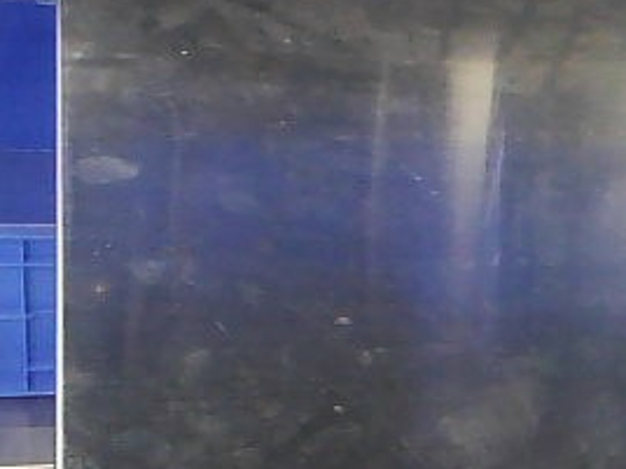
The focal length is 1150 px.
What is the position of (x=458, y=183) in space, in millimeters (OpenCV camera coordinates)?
(56, -19, 446)

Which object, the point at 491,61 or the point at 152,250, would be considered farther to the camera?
the point at 491,61

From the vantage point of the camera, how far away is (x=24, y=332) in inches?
30.71

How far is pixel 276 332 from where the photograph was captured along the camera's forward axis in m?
0.37

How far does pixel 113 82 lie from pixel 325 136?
0.291ft

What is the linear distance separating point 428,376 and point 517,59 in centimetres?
20.6

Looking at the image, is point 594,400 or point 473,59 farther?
point 473,59

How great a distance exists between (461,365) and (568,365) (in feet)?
0.12

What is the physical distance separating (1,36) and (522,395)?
759 mm

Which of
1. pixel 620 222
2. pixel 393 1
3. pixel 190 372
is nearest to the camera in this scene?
pixel 190 372

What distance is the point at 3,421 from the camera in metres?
0.79

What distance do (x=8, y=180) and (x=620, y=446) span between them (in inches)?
30.73

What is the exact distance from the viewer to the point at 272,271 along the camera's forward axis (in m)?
0.39

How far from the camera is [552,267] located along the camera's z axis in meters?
0.41

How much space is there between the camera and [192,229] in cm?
40.3

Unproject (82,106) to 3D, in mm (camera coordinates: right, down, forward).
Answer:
(-90, -50, 450)

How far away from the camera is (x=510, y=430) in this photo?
351 millimetres

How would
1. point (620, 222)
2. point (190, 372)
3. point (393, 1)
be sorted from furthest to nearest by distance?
point (393, 1), point (620, 222), point (190, 372)

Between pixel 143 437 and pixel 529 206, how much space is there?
18.7 centimetres

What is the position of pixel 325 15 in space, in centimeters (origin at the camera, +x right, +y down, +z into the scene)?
(0.6, -9.8, 52.7)

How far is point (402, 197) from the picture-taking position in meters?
0.43

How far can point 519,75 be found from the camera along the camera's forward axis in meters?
0.51

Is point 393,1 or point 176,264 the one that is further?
point 393,1
